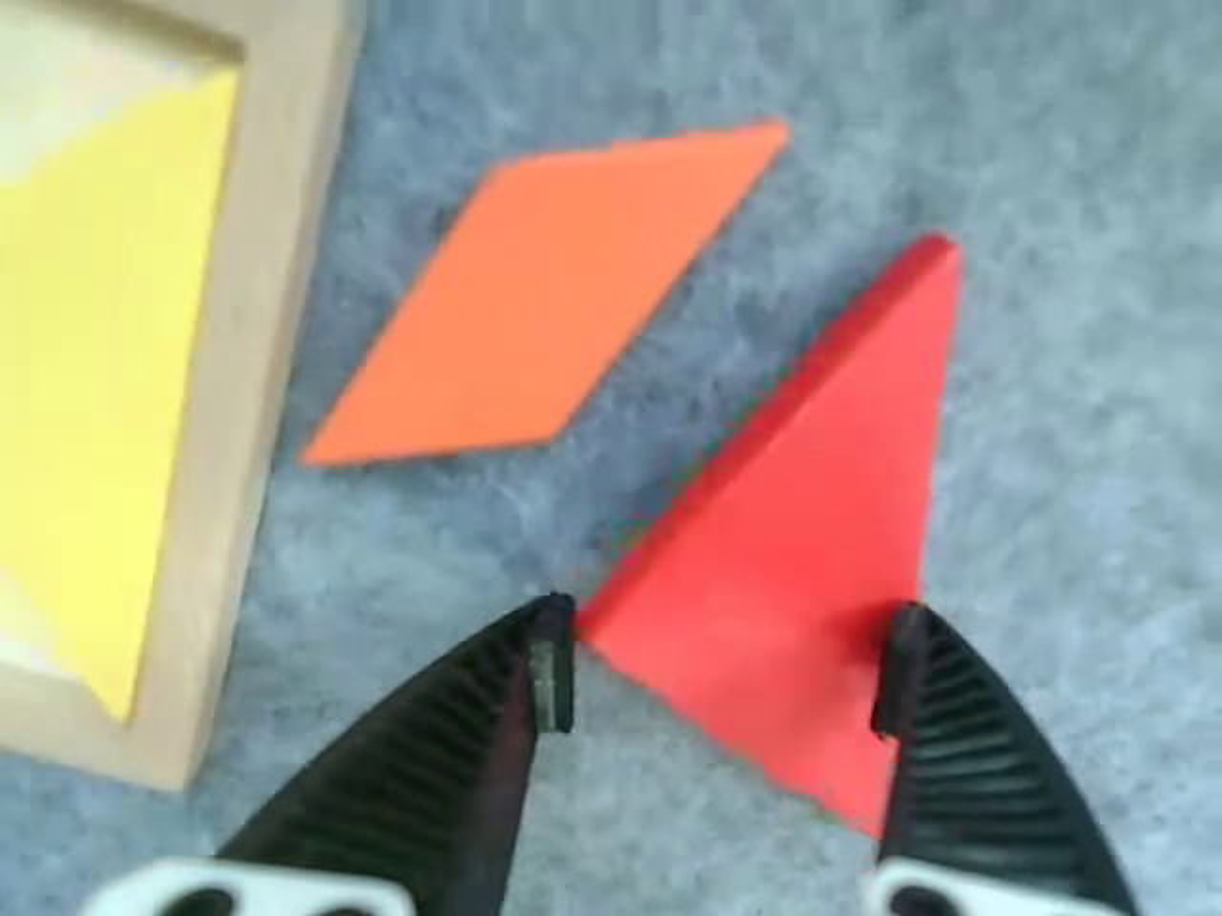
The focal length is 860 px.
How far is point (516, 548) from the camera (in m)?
0.13
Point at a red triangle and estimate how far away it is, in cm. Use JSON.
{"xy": [812, 554], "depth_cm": 11.7}
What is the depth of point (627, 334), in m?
0.11
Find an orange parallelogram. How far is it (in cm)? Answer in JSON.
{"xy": [545, 294], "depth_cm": 10.5}
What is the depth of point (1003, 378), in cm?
11.7
